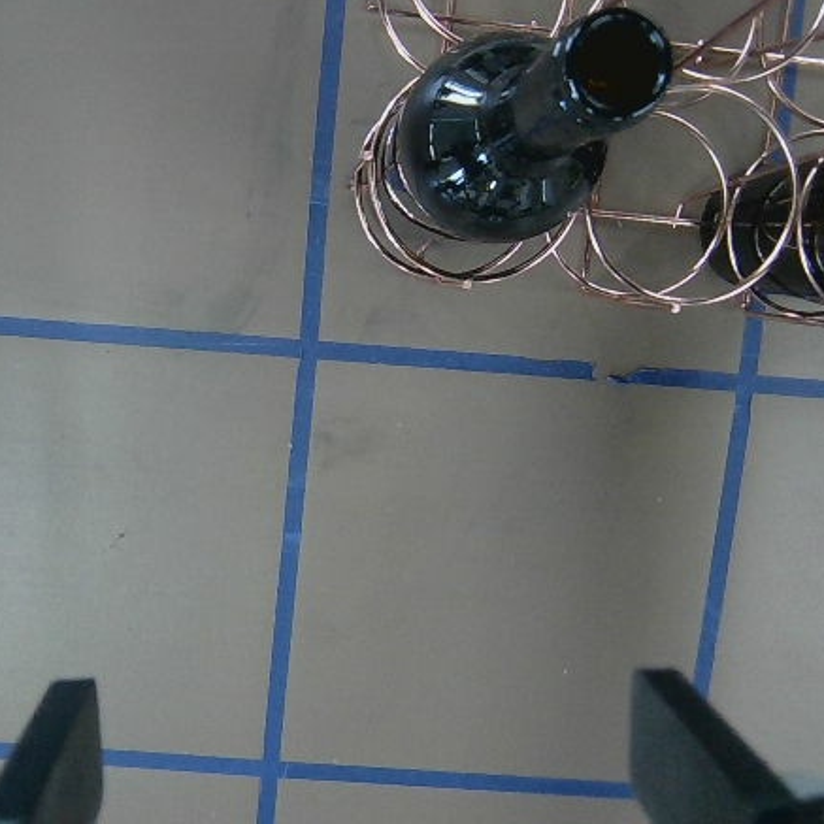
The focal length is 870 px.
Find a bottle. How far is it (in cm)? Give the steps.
Position in the image: (502, 131)
Endpoints: (446, 53), (602, 166)
Apparent span = sqrt((602 - 446)^2 + (166 - 53)^2) = 193 px
Actual span: about 6.4 cm
Depth = focal length * actual span / apparent span = 870 * 6.4 / 193 = 28.8 cm
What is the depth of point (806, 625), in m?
0.487
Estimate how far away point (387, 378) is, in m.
0.466
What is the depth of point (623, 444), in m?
0.473
